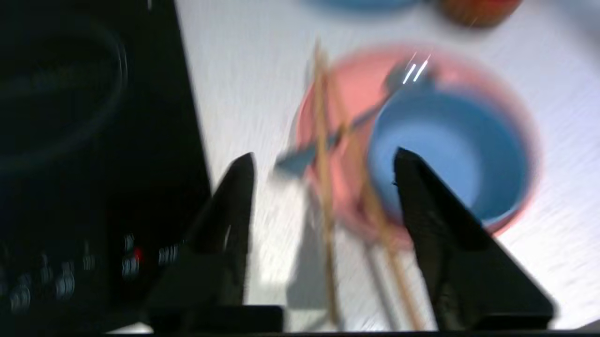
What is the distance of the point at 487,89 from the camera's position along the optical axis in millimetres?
275

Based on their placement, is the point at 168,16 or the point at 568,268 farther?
the point at 168,16

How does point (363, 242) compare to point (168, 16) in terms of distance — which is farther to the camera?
point (168, 16)

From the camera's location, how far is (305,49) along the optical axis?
32.6 cm

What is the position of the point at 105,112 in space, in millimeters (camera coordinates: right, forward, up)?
(-184, 289, 58)

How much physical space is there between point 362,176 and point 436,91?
0.092 metres

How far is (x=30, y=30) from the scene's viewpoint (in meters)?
0.328

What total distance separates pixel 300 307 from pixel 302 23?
0.953 feet

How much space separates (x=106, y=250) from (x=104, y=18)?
26.1 centimetres

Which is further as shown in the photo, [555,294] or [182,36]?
[182,36]

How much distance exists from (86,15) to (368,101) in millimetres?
329

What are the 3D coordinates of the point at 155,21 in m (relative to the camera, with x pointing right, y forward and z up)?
(-0.161, 0.343, 0.171)

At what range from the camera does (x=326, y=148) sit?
251 mm

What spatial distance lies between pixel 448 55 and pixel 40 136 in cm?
39.7

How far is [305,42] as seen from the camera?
32.9 cm

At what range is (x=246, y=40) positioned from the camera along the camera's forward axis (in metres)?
0.334

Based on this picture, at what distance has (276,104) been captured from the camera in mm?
299

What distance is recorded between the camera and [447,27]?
0.326 metres

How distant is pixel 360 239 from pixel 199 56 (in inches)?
9.89

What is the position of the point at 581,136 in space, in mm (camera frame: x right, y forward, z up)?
(248, 266, 32)

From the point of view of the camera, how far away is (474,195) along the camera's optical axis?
0.778ft
